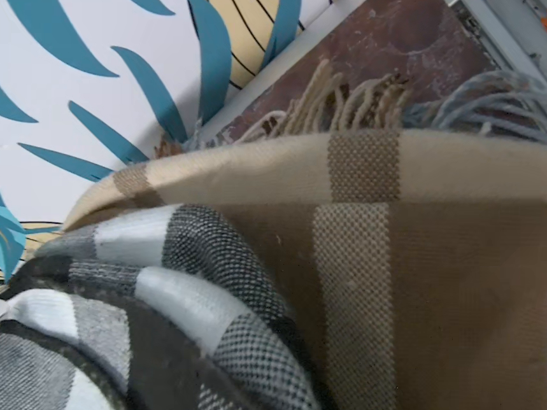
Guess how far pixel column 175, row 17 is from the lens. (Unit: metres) about 0.308 metres
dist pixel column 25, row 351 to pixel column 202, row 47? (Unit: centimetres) about 22.4 centimetres
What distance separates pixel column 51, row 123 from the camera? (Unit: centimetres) about 34.7 centimetres
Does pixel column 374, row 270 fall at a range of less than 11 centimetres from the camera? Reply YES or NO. NO
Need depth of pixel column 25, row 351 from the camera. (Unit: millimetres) about 257 millimetres
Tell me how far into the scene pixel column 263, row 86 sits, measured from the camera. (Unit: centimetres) about 35.9 centimetres
